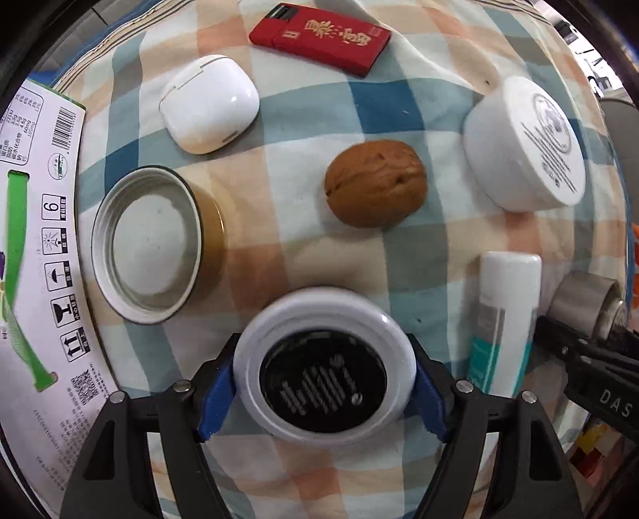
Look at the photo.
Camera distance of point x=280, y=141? The depth is 0.098 m.
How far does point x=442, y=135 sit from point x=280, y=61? About 0.089 m.
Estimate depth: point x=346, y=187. Roughly 0.089 m.
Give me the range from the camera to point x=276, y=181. About 0.101 m.
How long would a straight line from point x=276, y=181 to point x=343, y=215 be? About 0.033 m apart.
